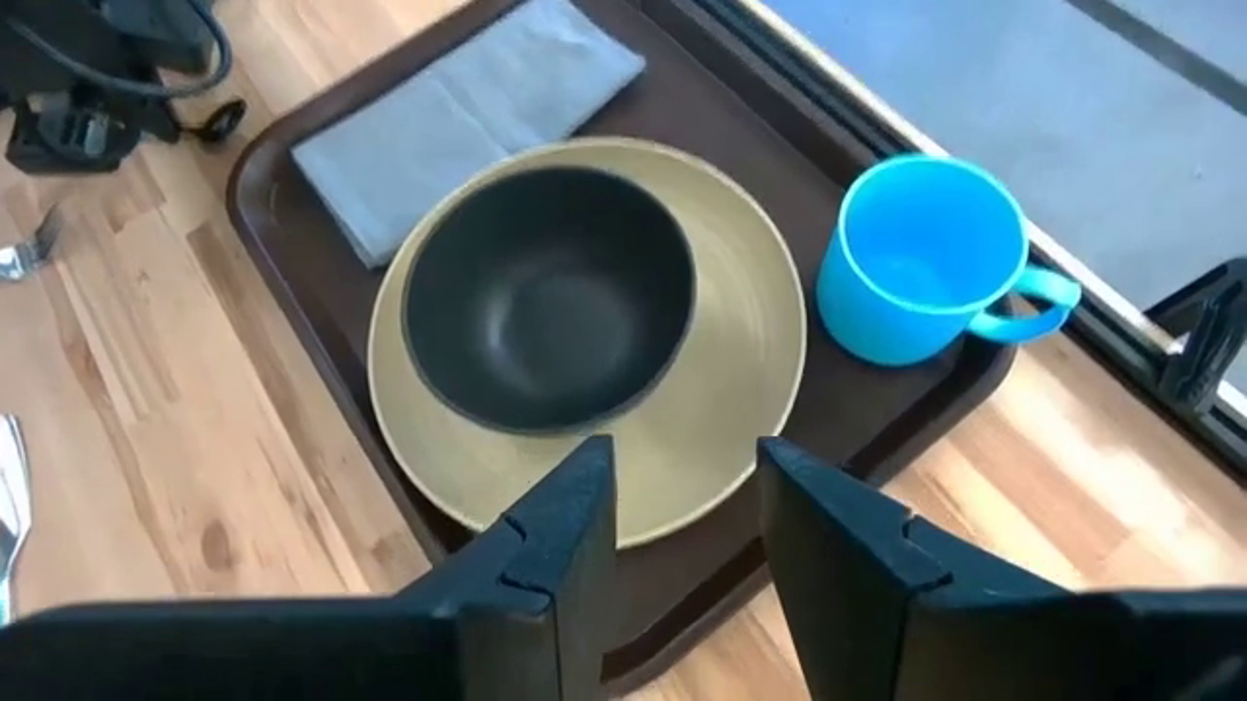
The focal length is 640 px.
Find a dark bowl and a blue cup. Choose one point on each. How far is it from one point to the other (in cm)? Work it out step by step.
Dark bowl: pixel (552, 281), depth: about 37.7 cm
Blue cup: pixel (924, 261), depth: about 36.3 cm
Difference across the image: about 21.6 cm
Depth difference = 37.7 - 36.3 = 1.4 cm
Total distance = sqrt(difference across the image^2 + depth difference^2) = sqrt(21.6^2 + 1.4^2) = 21.6 cm
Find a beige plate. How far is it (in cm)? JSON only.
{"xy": [716, 405], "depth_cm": 36.4}
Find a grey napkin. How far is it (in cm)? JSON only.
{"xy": [503, 96], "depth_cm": 45.8}
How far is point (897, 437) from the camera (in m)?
0.345
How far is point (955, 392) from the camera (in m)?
0.350
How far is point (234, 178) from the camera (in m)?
0.445
